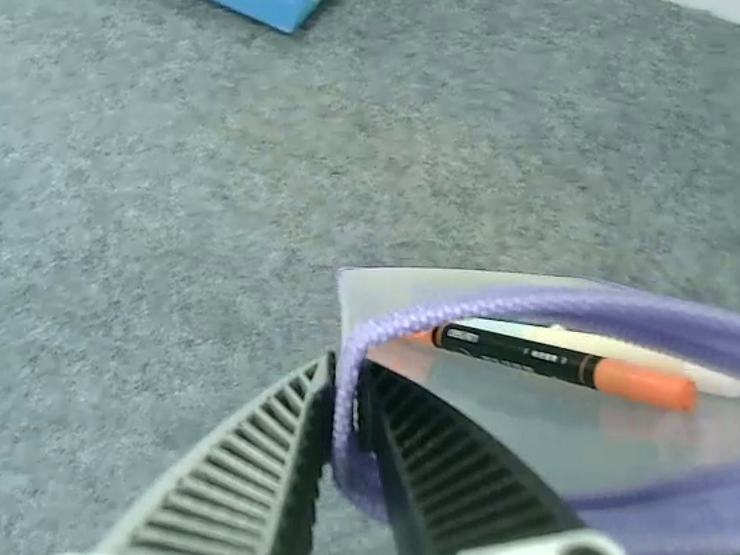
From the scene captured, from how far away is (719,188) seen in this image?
345mm

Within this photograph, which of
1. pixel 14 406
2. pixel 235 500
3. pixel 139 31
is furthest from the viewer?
pixel 139 31

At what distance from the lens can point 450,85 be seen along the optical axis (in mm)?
371

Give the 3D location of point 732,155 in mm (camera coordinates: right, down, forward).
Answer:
(216, -73, 356)

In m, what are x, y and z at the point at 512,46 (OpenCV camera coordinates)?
(0.091, -0.148, 0.386)

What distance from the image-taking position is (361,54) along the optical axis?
379 millimetres

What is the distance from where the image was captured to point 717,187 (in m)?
0.346

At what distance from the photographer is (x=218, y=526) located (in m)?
0.083

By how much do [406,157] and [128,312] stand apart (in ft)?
0.556

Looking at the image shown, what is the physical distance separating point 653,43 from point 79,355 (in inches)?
15.22

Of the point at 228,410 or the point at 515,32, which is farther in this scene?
the point at 515,32

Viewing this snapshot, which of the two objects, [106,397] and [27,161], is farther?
[27,161]

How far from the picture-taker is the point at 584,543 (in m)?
0.077

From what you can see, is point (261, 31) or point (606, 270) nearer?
point (606, 270)

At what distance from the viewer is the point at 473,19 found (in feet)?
1.296

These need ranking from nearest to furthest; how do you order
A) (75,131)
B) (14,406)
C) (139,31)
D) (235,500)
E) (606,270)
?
(235,500) < (14,406) < (606,270) < (75,131) < (139,31)

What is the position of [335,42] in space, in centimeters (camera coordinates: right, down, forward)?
(-2.2, -14.8, 38.2)

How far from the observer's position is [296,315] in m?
0.304

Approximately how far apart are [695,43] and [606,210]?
15.2cm

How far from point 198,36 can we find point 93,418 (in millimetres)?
236

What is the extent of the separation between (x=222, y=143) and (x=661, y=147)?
0.257m

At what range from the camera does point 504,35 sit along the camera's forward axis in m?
0.390
